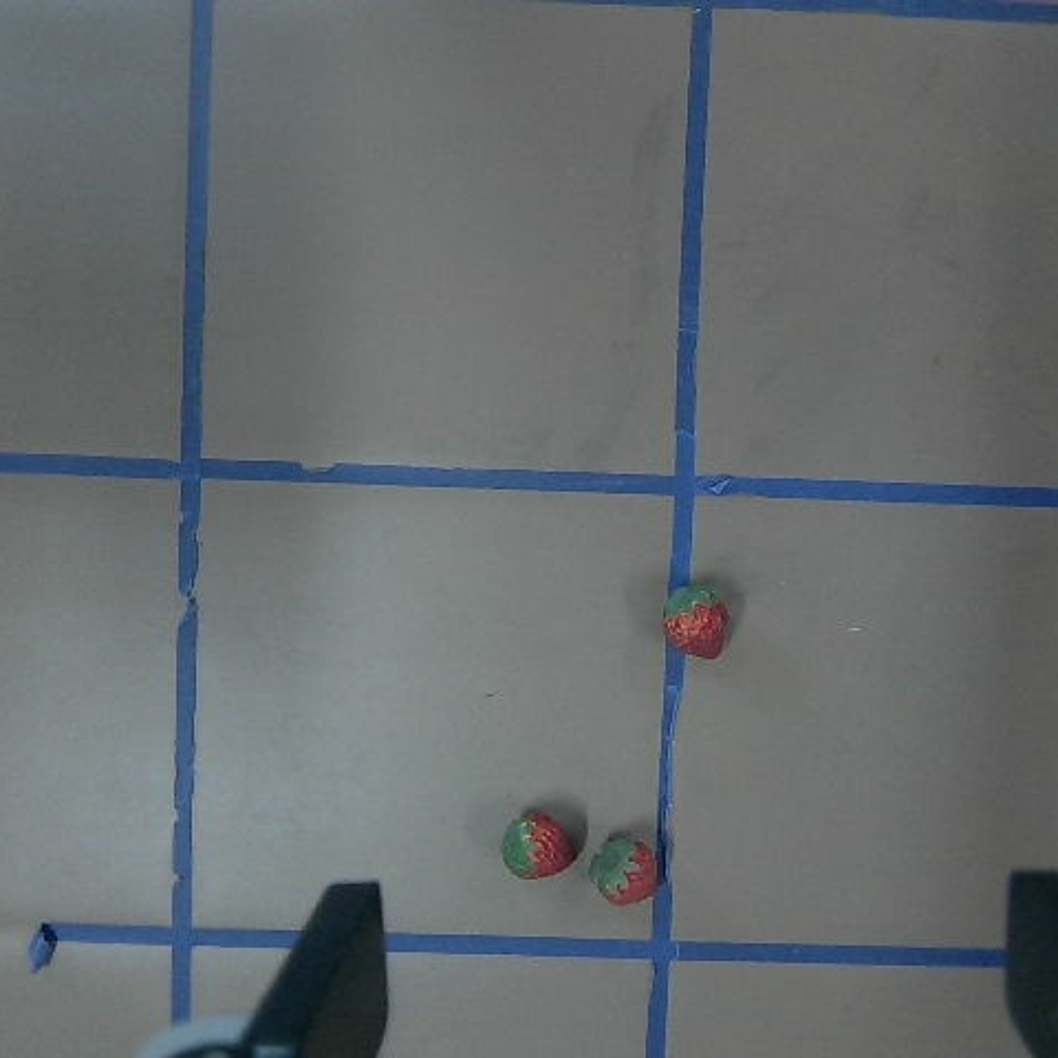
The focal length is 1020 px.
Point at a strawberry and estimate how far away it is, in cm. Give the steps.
Pixel: (624, 865)
Endpoints: (589, 871), (655, 871)
Span in the image = 655 - 589 = 66 px
True span ≈ 3.2 cm
Depth = focal length × true span / span in the image = 1020 × 3.2 / 66 = 49.5 cm
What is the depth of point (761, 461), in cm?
50.7
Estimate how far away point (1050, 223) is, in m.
0.502
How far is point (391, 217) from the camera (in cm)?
49.7
